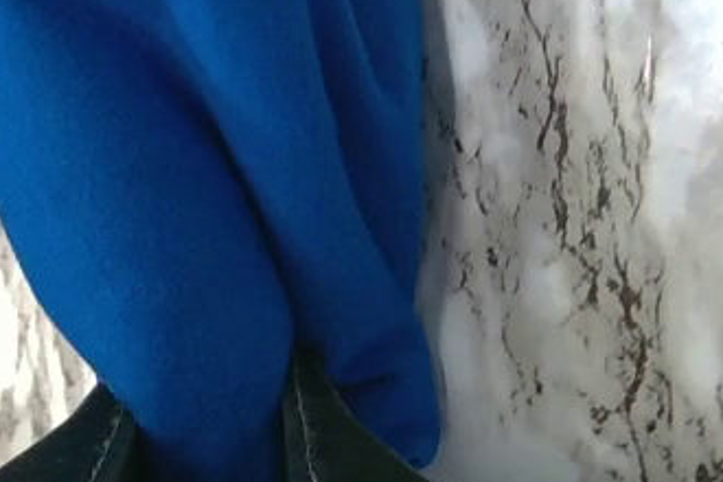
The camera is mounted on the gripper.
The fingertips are 3.0 cm off the tabletop.
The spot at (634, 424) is 0.0 cm above the tabletop.
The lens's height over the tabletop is 12.0 cm.
